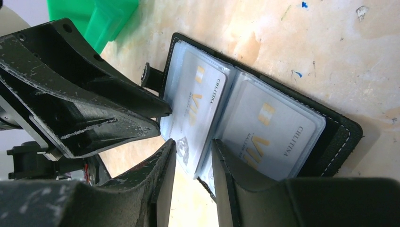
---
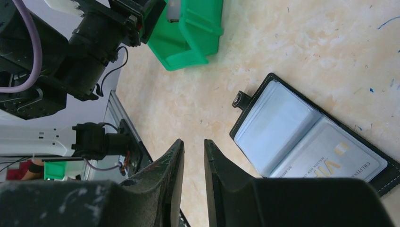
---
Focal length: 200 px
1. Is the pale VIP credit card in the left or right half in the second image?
Right.
